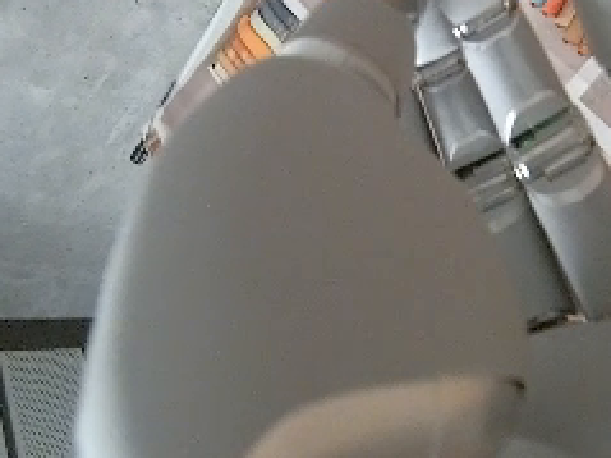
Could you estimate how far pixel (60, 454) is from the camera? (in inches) Roughly 55.0 in.
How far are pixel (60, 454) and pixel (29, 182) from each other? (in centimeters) Roughly 54.7 cm.
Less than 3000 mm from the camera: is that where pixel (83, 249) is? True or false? True.
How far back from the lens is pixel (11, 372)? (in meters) Roughly 1.457 m.
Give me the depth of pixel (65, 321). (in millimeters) Roughly 1608 mm.
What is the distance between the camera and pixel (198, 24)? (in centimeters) Roughly 113.3 cm.
